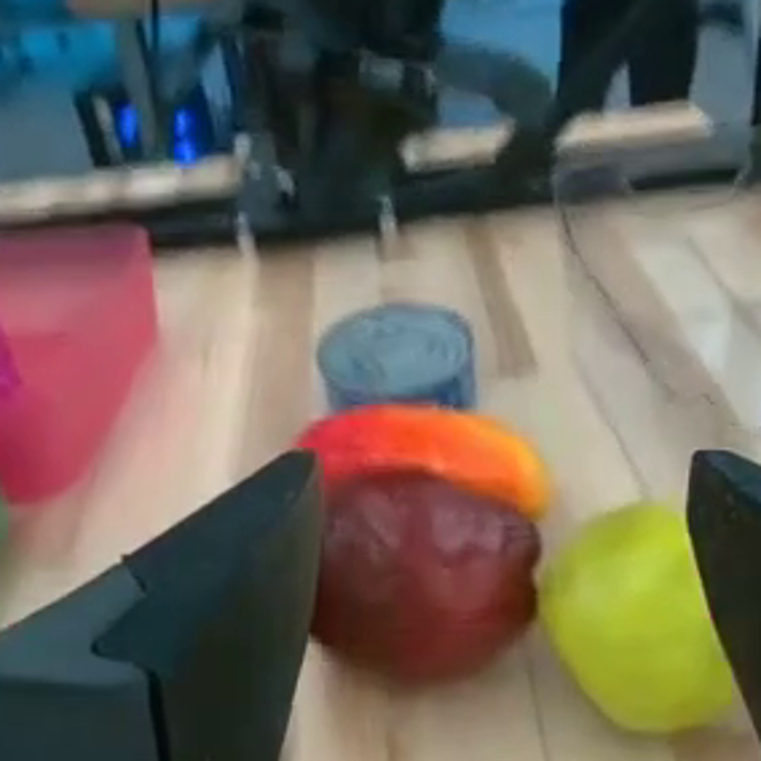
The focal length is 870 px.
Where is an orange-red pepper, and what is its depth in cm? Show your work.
Location: (451, 446)
Edge pixels: (305, 433), (548, 472)
Span in pixels = sqrt((548 - 305)**2 + (472 - 433)**2) = 246 px
True span ~ 11.0 cm
Distance from the camera = focal length * true span / span in pixels = 870 * 11.0 / 246 = 38.9 cm
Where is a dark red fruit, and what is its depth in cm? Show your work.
Location: (427, 598)
Edge pixels: (417, 680), (437, 480)
Span in pixels = sqrt((437 - 417)**2 + (680 - 480)**2) = 201 px
True span ~ 7.1 cm
Distance from the camera = focal length * true span / span in pixels = 870 * 7.1 / 201 = 30.7 cm
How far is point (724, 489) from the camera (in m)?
0.096
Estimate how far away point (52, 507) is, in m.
0.436
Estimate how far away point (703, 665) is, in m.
0.273
